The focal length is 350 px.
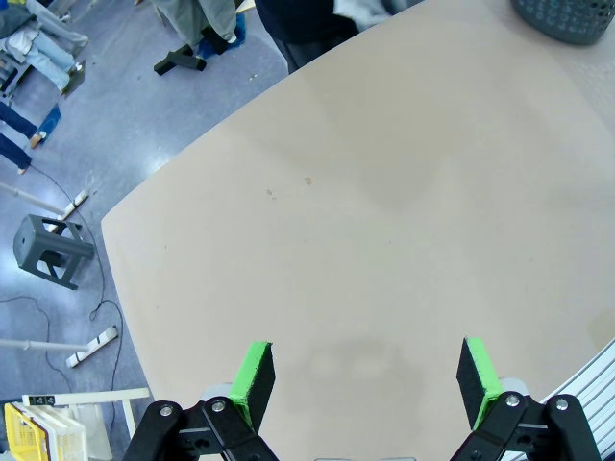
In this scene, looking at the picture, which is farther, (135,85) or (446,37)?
(135,85)

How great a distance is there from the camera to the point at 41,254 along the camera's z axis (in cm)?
150.3

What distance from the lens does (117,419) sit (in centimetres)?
143.9

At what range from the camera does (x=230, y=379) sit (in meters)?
0.435

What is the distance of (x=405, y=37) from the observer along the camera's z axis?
48.1 centimetres

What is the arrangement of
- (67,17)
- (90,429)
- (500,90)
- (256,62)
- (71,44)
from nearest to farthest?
1. (500,90)
2. (90,429)
3. (256,62)
4. (71,44)
5. (67,17)

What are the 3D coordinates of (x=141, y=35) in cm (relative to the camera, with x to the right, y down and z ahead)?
(-131.7, -159.0, 223.3)

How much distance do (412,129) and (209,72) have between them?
69.33 inches

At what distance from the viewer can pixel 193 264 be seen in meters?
0.496

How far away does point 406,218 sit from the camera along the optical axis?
41.7 centimetres

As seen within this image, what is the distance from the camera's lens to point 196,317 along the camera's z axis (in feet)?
1.554

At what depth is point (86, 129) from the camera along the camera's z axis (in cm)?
212.5

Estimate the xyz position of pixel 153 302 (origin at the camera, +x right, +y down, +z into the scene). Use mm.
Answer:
(-242, 107, 505)

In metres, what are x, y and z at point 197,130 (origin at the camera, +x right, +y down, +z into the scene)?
(-0.582, -0.555, 1.735)

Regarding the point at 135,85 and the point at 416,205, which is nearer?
the point at 416,205

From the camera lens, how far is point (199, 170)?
536 millimetres

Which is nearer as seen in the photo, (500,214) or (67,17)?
(500,214)

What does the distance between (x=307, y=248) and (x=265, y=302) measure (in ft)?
0.295

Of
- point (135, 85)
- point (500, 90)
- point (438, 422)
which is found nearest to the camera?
point (438, 422)

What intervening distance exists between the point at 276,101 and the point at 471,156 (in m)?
0.305

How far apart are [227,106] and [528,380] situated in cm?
176.4

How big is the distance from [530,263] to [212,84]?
1864mm

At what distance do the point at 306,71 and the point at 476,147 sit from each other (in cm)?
29.0
